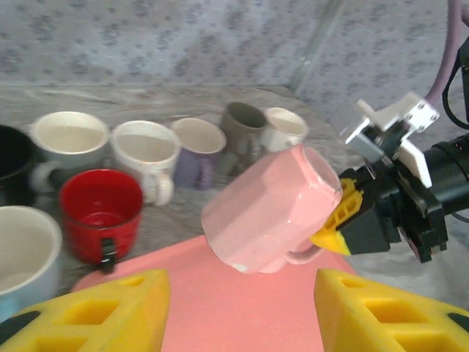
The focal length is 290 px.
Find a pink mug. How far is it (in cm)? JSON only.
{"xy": [259, 223], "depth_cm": 23.0}
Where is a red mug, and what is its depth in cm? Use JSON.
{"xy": [101, 199], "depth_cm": 37.1}
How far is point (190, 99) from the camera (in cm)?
68.7
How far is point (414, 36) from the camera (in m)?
0.70
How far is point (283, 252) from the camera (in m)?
0.25
